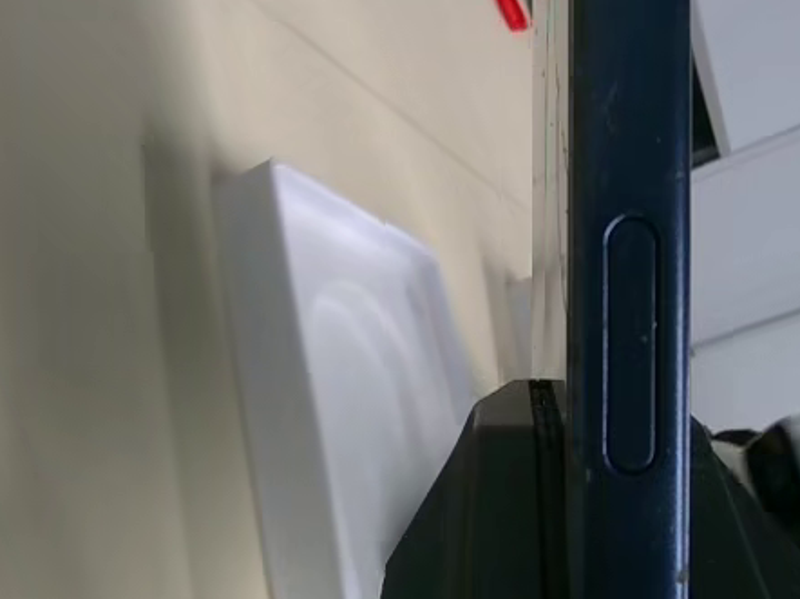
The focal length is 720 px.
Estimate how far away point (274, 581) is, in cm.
18.7
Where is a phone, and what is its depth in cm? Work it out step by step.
Position in the image: (632, 321)
Opposite edges: (569, 336), (688, 336)
Apparent size = 688 - 569 = 119 px
True size ≈ 1.0 cm
Depth = focal length × true size / apparent size = 720 × 1.0 / 119 = 6.1 cm
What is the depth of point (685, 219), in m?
0.06
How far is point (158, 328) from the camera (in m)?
0.18
